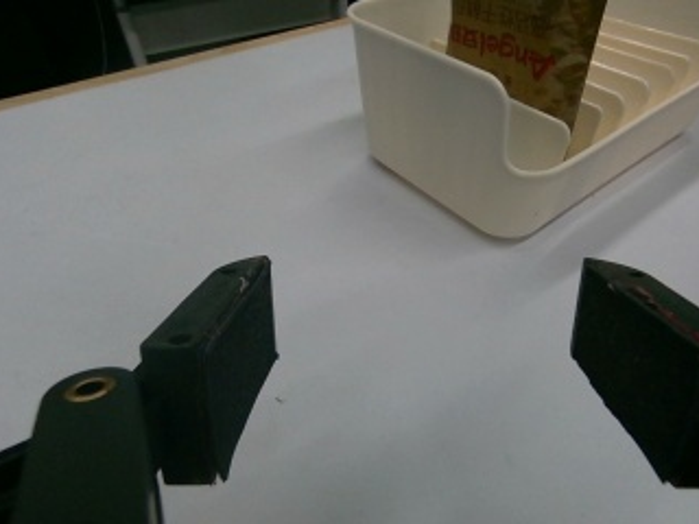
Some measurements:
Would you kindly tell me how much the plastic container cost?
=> I'm sorry, but I can't tell its price from the photo.
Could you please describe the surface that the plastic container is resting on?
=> It is resting on a plain, smooth white tabletop.
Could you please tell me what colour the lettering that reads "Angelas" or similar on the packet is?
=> Red
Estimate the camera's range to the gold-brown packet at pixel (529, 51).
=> Around 230 mm
